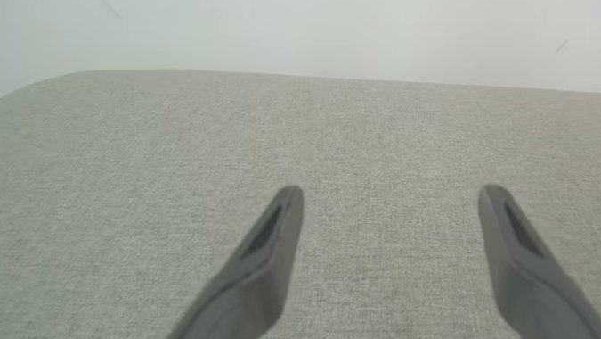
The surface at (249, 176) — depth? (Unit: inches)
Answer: It's roughly 10.9 in from the lens.
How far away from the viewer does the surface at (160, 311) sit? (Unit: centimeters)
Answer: The depth is 20.2 cm.
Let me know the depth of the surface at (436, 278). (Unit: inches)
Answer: 7.8 in from the camera.
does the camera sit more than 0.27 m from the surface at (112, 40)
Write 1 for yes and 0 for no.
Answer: 1
